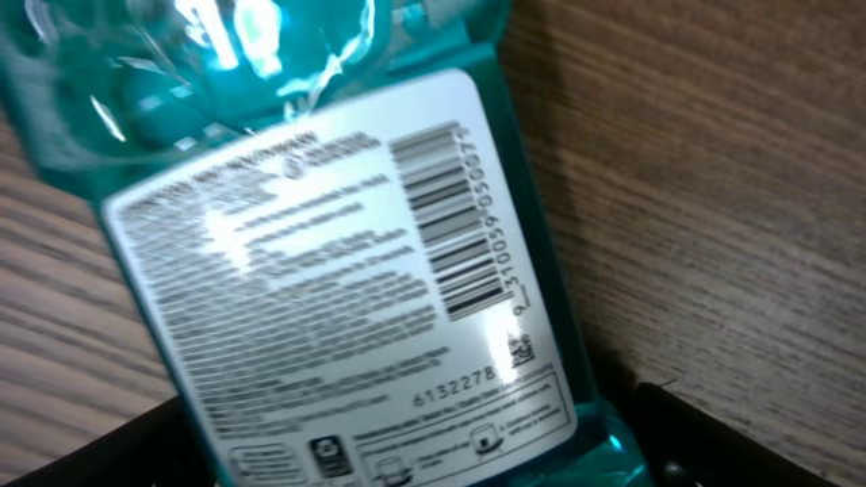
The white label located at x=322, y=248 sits 58 millimeters from the camera.
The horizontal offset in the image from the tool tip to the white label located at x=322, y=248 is 14 millimeters to the left.
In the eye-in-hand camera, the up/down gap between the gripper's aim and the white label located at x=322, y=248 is 46 millimeters up.
